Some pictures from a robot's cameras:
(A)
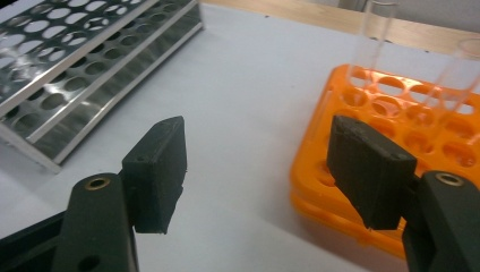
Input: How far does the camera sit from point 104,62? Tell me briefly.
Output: The distance between the lens and point 104,62 is 8.8 in.
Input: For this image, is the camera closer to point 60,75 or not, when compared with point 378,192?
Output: nope
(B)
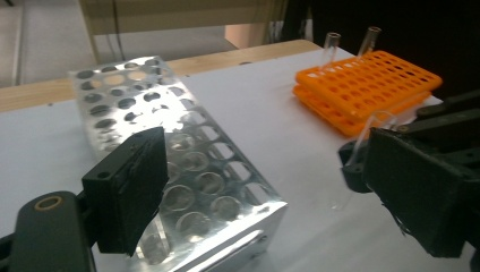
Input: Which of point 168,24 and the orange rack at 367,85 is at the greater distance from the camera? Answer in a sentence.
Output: In terms of distance to the camera, between point 168,24 and the orange rack at 367,85 the larger belongs to point 168,24.
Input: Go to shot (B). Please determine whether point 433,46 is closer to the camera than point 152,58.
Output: nope
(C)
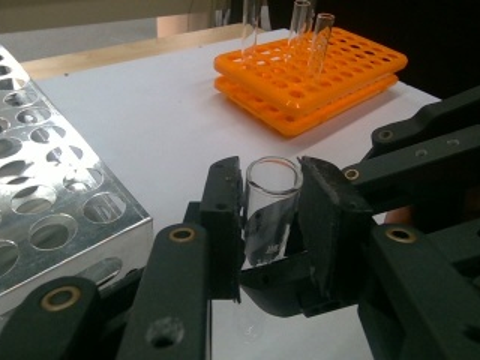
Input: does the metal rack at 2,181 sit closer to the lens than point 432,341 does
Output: nope
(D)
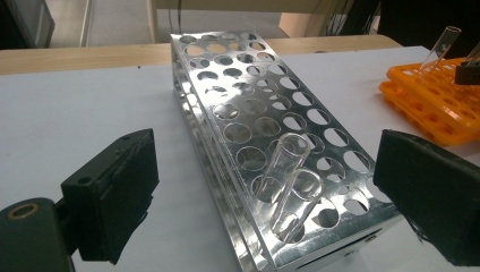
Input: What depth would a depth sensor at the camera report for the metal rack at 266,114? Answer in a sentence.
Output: Along the camera's viewing axis, the metal rack at 266,114 is 7.5 in out.
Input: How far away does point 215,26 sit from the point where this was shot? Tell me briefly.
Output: Point 215,26 lies at roughly 82.1 in from the camera.
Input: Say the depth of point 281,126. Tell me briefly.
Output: The z-distance from the camera to point 281,126 is 7.2 in.
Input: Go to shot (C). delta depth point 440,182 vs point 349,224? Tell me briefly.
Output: The range offset of point 440,182 beyond point 349,224 is 1.6 in.
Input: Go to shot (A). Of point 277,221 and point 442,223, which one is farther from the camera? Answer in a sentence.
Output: Of point 442,223 and point 277,221, the more distant from the viewpoint is point 277,221.
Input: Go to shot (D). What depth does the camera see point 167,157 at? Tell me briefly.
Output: The distance between the lens and point 167,157 is 9.4 in.
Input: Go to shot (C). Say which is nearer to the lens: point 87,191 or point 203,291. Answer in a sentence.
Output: Of point 87,191 and point 203,291, the camera is closer to point 203,291.
